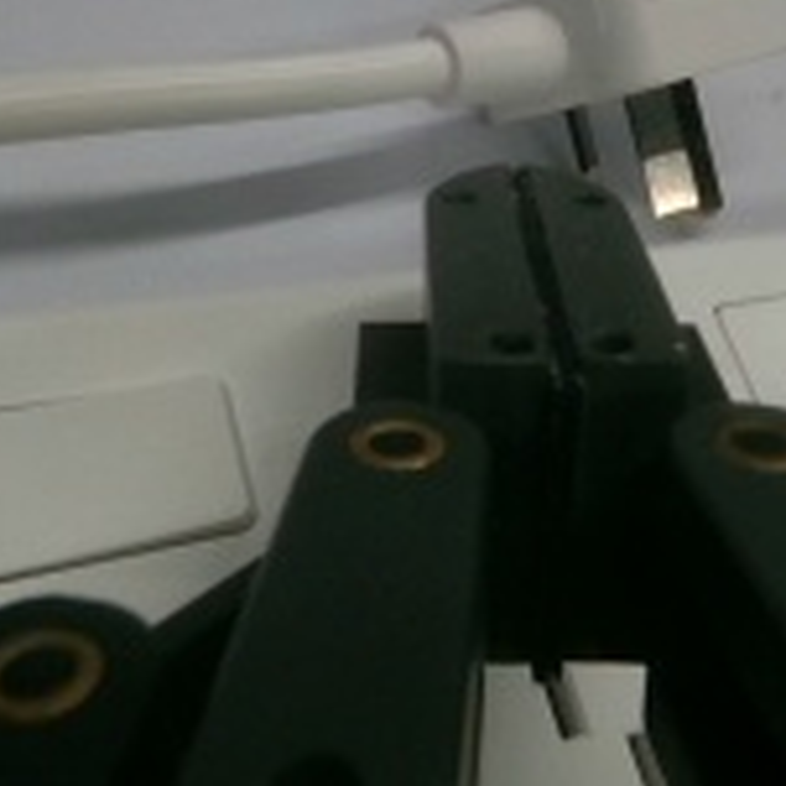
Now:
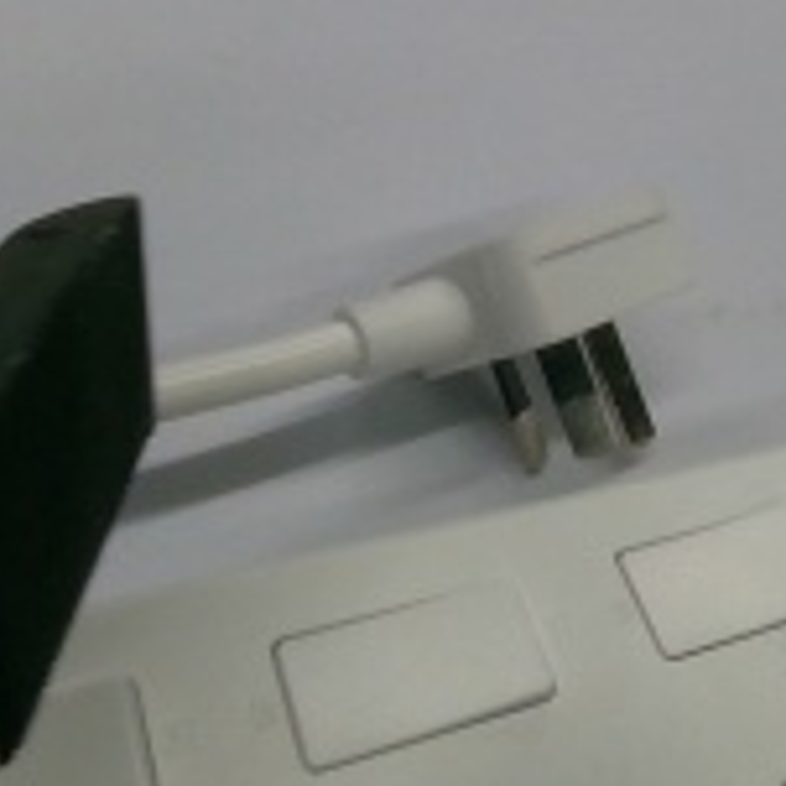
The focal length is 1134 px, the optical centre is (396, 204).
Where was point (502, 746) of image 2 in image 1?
hidden
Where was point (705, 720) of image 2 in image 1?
out of view
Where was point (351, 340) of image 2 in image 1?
[442, 60]
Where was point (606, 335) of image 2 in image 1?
[685, 94]
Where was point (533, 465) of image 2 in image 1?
hidden
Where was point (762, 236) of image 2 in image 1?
out of view
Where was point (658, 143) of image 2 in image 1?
out of view
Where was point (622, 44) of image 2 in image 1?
out of view
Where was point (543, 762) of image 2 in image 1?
hidden
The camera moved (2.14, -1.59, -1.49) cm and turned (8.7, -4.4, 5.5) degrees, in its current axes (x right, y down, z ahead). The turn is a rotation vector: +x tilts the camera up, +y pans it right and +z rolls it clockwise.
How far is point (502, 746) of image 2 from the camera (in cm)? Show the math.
Match in image 1: hidden, so can't triangulate
Depth by eye ≈ 11.9 cm
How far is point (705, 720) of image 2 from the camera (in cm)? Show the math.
Match in image 1: out of view, so can't triangulate
Depth by eye ≈ 12.7 cm
